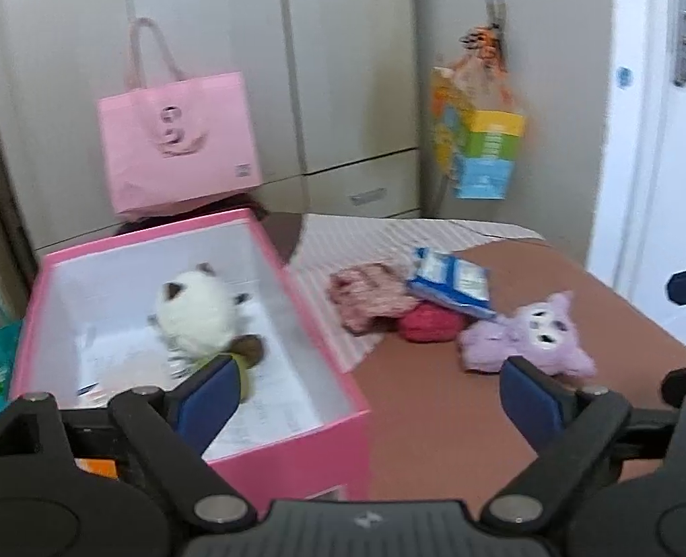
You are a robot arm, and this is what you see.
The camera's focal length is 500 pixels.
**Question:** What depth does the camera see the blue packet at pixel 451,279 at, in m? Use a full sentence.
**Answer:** The distance between the lens and the blue packet at pixel 451,279 is 0.473m.

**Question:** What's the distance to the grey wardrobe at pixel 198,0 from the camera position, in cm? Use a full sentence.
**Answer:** From the lens, the grey wardrobe at pixel 198,0 is about 94.1cm away.

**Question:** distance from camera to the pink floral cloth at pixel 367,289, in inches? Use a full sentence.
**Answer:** The camera sees the pink floral cloth at pixel 367,289 at a depth of 18.6in.

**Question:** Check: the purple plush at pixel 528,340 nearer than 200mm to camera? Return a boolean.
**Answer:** False

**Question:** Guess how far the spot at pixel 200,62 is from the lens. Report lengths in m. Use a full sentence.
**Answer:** From the viewpoint of this photo, the spot at pixel 200,62 is 1.011m away.

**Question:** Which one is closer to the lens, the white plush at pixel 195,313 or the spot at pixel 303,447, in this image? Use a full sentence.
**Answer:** Between the white plush at pixel 195,313 and the spot at pixel 303,447, the one that comes first in depth is the spot at pixel 303,447.

